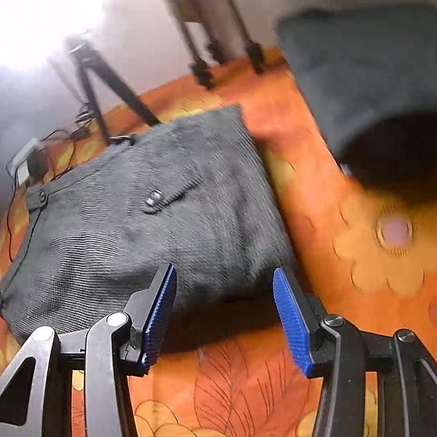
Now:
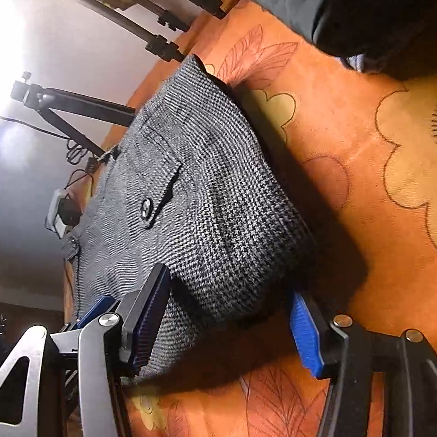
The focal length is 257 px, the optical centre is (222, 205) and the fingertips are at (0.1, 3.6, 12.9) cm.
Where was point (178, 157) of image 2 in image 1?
[199, 173]
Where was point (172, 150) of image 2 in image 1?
[195, 165]
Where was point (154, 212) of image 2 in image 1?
[162, 204]
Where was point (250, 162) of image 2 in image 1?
[265, 204]
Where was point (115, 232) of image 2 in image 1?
[101, 205]
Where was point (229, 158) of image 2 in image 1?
[248, 194]
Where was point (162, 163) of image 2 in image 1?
[181, 170]
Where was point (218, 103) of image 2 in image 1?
[247, 151]
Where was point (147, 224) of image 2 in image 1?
[151, 211]
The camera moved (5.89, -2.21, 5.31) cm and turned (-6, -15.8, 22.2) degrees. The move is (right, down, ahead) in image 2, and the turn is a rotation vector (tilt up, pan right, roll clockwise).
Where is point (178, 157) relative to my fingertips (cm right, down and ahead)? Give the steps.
Match in image 1: (199, 173)
Lens distortion: small
Corrected for the turn = (199, 173) rotated by (6, 15.8, -22.2) degrees = (253, 143)
Parallax in x = 253 - 178 = 75 px
Pixels from centre = 253 - 222 = 31 px
Depth = (focal length · move right - pixels from centre · move ahead) / parallax = (257 · 5.89 - 31 · 5.31) / 75 = (1513.73 - 164.61) / 75 = 1349.12 / 75 = 18.0 cm
Right of the camera = (x - centre x) · depth / focal length = (178 - 222) · 18.0 / 257 = -3.1 cm
Down from the camera = (y - centre y) · depth / focal length = (157 - 205) · 18.0 / 257 = -3.4 cm
From the fingertips = (right, down, depth) - fingertips = (-3.1, -3.4, 18.0) - (0.1, 3.6, 12.9) = (-3.2, -7.0, 5.1) cm
Would the fingertips close on that exact spot? no
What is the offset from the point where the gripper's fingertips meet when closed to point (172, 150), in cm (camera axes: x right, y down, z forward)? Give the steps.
Match in image 1: (195, 165)
Lens distortion: small
Corrected for the turn = (195, 165) rotated by (6, 15.8, -22.2) degrees = (246, 137)
Parallax in x = 246 - 172 = 74 px
Pixels from centre = 246 - 222 = 24 px
Depth = (focal length · move right - pixels from centre · move ahead) / parallax = (257 · 5.89 - 24 · 5.31) / 74 = (1513.73 - 127.44) / 74 = 1386.29 / 74 = 18.7 cm
Right of the camera = (x - centre x) · depth / focal length = (172 - 222) · 18.7 / 257 = -3.6 cm
Down from the camera = (y - centre y) · depth / focal length = (150 - 205) · 18.7 / 257 = -4.0 cm
From the fingertips = (right, down, depth) - fingertips = (-3.6, -4.0, 18.7) - (0.1, 3.6, 12.9) = (-3.7, -7.6, 5.8) cm
Would the fingertips close on that exact spot? no
